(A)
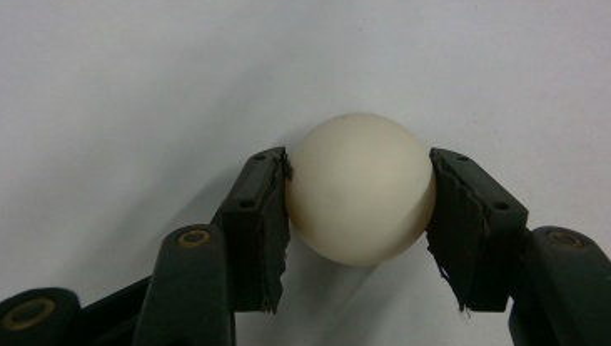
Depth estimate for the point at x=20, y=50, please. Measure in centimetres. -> about 12.5 centimeters
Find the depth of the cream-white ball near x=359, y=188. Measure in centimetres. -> about 7.1 centimeters
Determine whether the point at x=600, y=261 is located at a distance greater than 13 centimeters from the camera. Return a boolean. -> false
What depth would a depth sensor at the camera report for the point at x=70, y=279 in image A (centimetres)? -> about 11.2 centimeters
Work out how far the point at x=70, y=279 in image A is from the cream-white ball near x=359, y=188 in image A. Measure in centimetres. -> about 9.5 centimeters
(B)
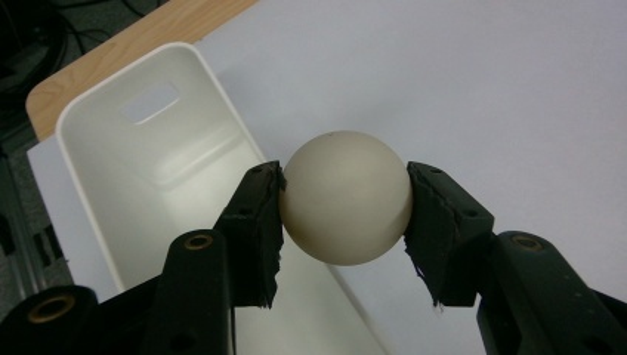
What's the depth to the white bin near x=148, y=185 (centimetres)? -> about 26.0 centimeters
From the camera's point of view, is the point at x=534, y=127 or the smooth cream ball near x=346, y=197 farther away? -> the point at x=534, y=127
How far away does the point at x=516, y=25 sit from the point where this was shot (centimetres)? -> about 27.4 centimeters
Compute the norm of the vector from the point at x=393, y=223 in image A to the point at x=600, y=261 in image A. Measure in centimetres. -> about 3.5 centimeters
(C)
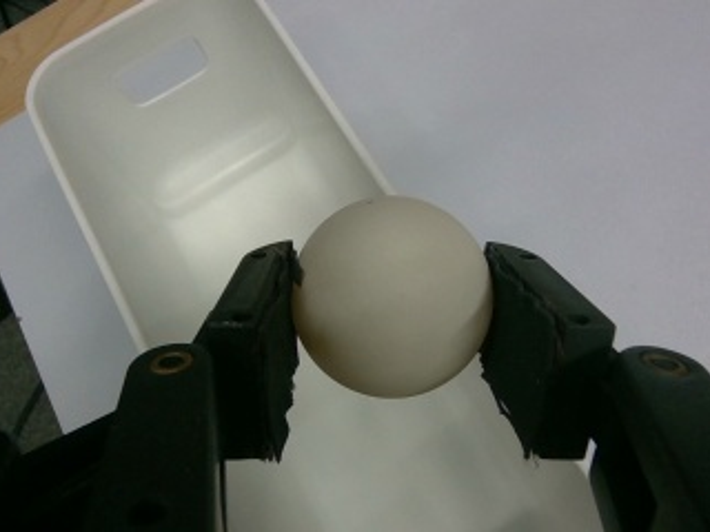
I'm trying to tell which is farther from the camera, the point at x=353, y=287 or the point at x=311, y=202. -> the point at x=311, y=202
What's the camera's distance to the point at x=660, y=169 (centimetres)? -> about 24.3 centimeters
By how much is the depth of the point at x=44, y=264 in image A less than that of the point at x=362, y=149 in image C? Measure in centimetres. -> 4.5 centimeters
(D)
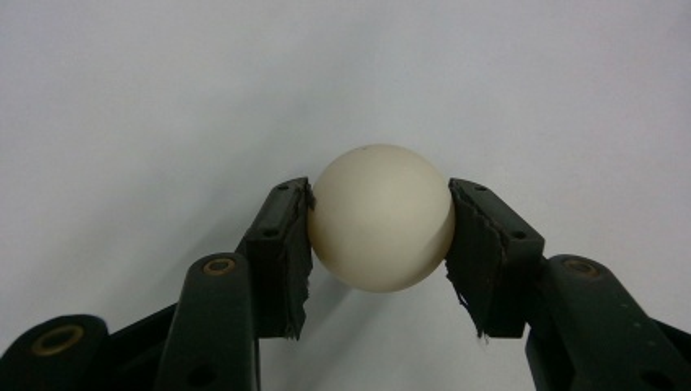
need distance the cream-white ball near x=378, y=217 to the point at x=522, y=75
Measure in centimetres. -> about 13.6 centimeters
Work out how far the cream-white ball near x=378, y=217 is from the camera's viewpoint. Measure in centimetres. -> about 7.6 centimeters
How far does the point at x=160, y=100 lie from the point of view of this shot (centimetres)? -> about 15.6 centimeters
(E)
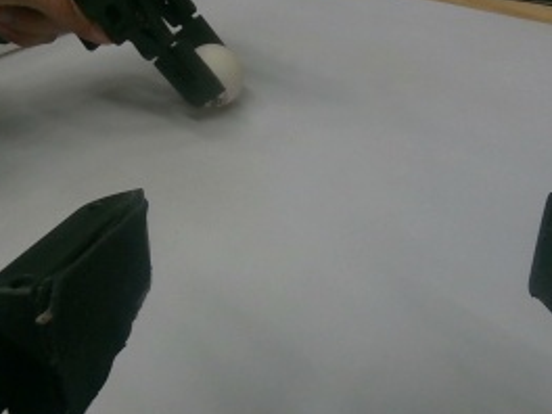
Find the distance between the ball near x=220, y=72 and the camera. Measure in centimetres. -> about 28.8 centimeters
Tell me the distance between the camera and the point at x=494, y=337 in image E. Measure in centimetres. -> about 17.2 centimeters
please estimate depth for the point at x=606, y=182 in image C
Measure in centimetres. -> about 24.4 centimeters
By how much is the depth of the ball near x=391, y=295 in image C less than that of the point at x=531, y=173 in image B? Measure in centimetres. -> 14.7 centimeters
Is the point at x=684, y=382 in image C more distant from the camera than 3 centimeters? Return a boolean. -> true
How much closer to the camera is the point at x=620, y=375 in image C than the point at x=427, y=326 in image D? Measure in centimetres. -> 7.2 centimeters
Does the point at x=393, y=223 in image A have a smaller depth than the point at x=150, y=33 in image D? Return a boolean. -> true
